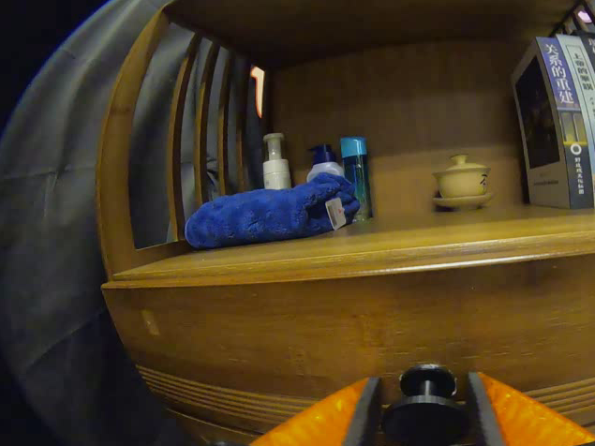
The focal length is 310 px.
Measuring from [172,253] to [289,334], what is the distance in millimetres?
219

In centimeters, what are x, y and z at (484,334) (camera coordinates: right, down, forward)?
(7.6, 5.5, 10.3)

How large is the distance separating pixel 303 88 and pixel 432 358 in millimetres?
552

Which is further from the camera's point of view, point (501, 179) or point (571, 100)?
point (501, 179)

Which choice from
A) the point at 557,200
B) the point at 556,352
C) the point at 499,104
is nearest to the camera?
the point at 556,352

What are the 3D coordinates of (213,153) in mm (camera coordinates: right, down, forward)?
(-125, -110, 411)

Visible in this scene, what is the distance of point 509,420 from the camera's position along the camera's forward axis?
6.6 centimetres

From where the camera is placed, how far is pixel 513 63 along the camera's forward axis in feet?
1.21

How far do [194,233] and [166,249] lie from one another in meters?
0.04

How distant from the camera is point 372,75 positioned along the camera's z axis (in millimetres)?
477

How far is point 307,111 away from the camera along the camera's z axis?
0.53 meters

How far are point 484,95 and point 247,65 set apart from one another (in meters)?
0.41

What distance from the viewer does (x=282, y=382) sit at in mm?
153

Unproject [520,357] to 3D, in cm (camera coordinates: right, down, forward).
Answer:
(9.4, 6.9, 9.6)

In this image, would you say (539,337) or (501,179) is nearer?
(539,337)

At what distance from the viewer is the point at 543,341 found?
0.09m

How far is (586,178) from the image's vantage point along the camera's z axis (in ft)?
0.66

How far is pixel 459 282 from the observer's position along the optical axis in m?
0.11

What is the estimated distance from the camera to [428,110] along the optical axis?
439 millimetres

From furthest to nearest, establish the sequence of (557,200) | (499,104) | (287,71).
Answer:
(287,71)
(499,104)
(557,200)

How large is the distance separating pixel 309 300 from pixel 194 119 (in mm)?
344

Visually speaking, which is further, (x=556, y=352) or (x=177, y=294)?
(x=177, y=294)

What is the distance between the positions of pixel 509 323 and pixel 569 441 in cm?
6.6
